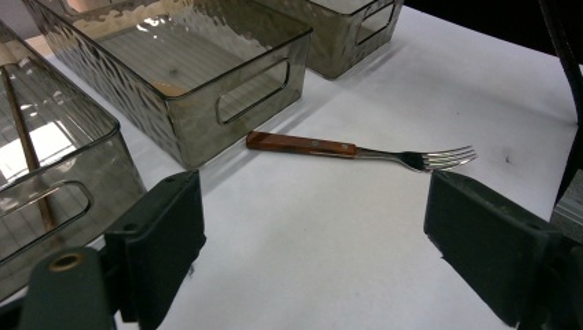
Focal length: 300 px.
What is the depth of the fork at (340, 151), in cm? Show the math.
True span ≈ 21.2 cm
Endpoints: (246, 145), (472, 160)
Apparent span = √((472 - 246)² + (160 - 145)²) = 226 px
Distance from the camera = focal length × true span / apparent span = 300 × 21.2 / 226 = 28.1 cm
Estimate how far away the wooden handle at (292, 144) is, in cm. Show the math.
True span ≈ 9.8 cm
Endpoints: (246, 139), (355, 151)
Apparent span = √((355 - 246)² + (151 - 139)²) = 110 px
Distance from the camera = focal length × true span / apparent span = 300 × 9.8 / 110 = 26.7 cm
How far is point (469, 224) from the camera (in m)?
0.079
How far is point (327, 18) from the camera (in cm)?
30.6
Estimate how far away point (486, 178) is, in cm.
27.1
